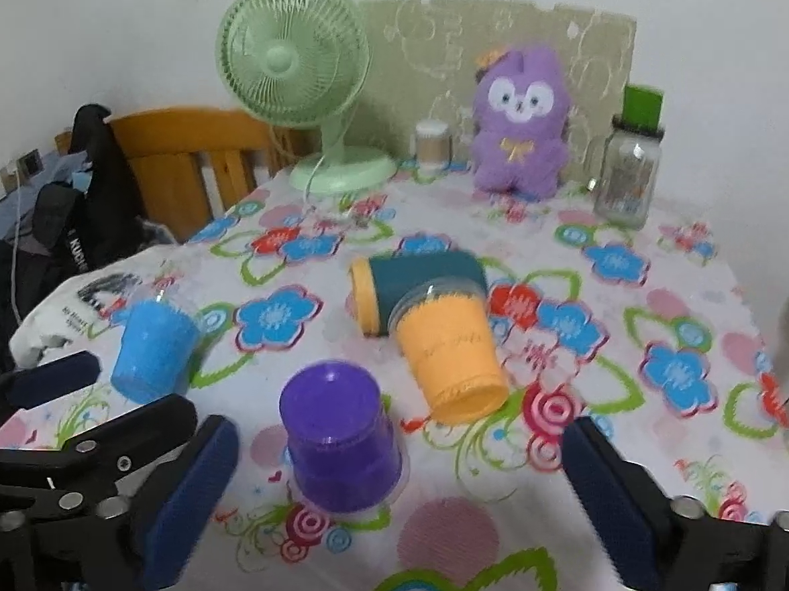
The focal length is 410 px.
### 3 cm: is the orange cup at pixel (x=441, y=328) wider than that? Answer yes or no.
Yes.

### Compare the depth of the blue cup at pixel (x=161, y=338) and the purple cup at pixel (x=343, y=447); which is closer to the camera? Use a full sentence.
The nearer to the camera, of the blue cup at pixel (x=161, y=338) and the purple cup at pixel (x=343, y=447), is the purple cup.

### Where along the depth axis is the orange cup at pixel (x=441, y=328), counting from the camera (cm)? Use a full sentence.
In this image, the depth of the orange cup at pixel (x=441, y=328) is roughly 27.0 cm.

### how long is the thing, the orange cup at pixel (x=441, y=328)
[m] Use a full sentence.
In real life, the orange cup at pixel (x=441, y=328) is about 0.100 m long.

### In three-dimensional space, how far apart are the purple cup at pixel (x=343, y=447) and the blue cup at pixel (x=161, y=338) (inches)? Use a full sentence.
The purple cup at pixel (x=343, y=447) and the blue cup at pixel (x=161, y=338) are 7.7 in apart.

